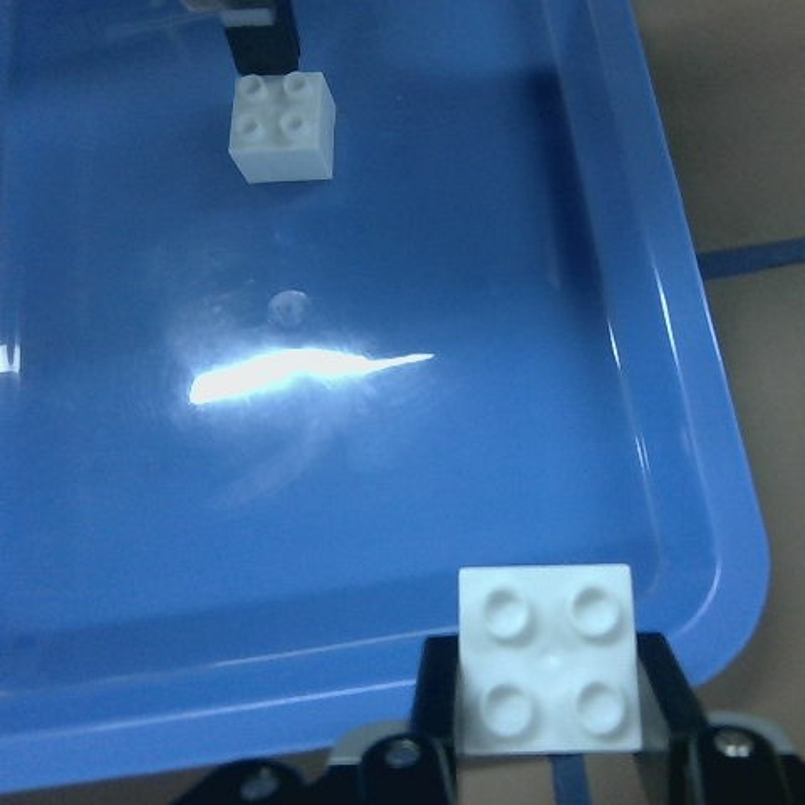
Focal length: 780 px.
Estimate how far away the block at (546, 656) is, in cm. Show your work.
Physical size ≈ 3.1 cm
Edges: (544, 565), (549, 751)
Apparent size = √((549 - 544)² + (751 - 565)²) = 186 px
Distance = focal length × physical size / apparent size = 780 × 3.1 / 186 = 13.0 cm
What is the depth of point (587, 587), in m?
0.141
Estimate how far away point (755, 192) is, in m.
0.272
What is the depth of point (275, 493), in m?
0.252
